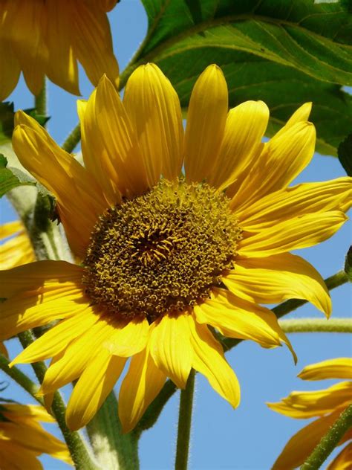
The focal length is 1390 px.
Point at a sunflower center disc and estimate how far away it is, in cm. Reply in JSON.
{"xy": [160, 250], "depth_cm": 70.6}
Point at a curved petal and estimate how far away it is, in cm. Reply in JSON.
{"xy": [60, 181], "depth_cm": 69.2}
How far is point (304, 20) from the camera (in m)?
0.753
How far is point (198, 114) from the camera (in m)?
0.688
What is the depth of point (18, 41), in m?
0.726
